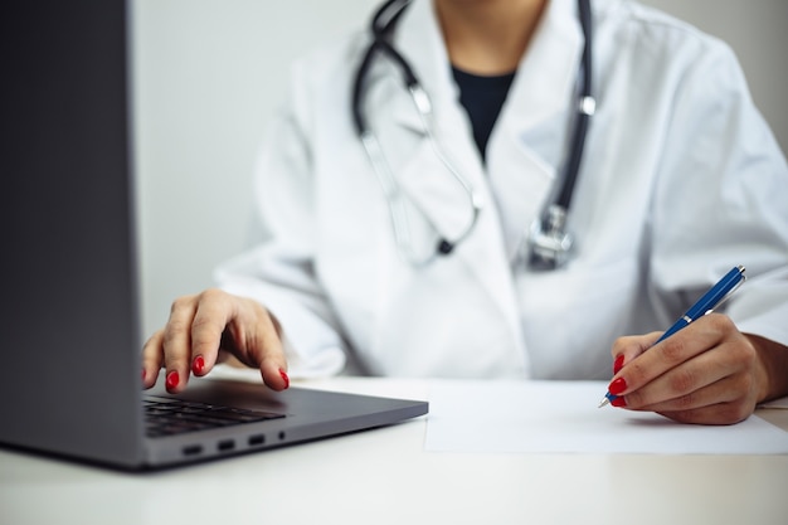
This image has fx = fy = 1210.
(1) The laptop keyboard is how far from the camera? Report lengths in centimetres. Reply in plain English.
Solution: Roughly 71.1 cm from the viewpoint.
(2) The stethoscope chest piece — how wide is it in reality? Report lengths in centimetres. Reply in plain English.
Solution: Looks like 4.4 cm.
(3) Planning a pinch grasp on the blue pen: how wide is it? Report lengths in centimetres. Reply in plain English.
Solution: Just about 0.9 cm.
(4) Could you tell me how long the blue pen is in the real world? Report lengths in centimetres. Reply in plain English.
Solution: Best guess, 13.0 cm.
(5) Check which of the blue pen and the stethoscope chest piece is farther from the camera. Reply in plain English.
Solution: That would be the stethoscope chest piece.
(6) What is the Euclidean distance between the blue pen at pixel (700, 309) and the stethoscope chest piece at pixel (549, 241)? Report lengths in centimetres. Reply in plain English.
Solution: About 34.6 cm.
